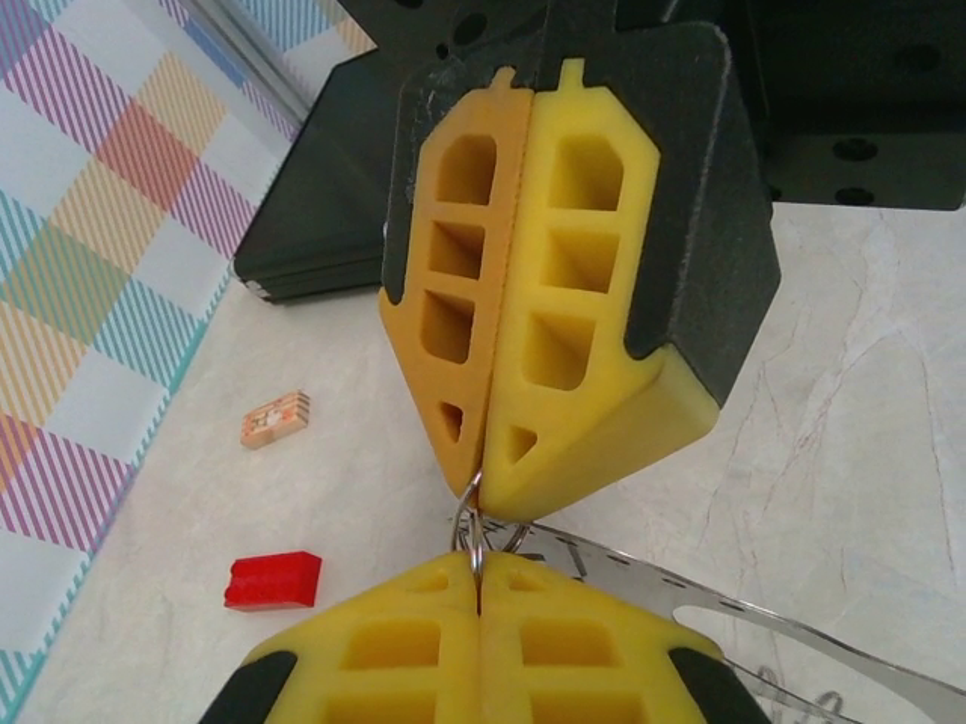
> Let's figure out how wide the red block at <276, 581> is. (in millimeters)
33 mm
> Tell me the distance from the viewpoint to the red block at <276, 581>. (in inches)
14.9 in
